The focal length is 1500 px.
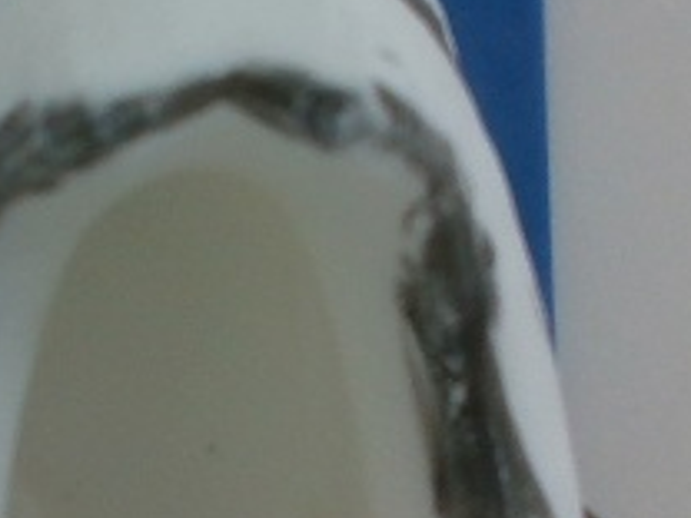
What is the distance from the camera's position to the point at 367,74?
5.28 inches

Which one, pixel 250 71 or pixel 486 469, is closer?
pixel 250 71

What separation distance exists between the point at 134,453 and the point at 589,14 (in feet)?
0.227

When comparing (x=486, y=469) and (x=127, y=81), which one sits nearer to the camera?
(x=127, y=81)

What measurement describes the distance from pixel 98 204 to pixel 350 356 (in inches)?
0.75

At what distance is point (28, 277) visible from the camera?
0.084 meters

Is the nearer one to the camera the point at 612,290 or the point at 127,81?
the point at 127,81

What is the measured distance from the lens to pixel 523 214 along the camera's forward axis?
143mm

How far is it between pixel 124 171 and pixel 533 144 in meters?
0.064

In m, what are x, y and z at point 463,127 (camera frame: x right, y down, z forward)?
(0.010, -0.012, 0.138)

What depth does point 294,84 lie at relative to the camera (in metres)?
0.087

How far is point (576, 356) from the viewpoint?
14.8cm

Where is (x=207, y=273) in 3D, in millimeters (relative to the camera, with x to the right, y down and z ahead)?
(-8, 1, 91)

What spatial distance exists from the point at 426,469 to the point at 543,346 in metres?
0.051

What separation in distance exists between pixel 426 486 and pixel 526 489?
5.1 cm

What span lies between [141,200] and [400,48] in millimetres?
51

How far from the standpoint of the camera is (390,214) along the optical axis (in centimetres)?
9.1

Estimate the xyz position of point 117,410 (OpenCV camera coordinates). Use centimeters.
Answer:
(-1.4, 0.9, 9.2)

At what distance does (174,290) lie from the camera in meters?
0.091

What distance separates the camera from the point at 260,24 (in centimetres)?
8.9

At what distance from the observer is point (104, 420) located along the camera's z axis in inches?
3.63
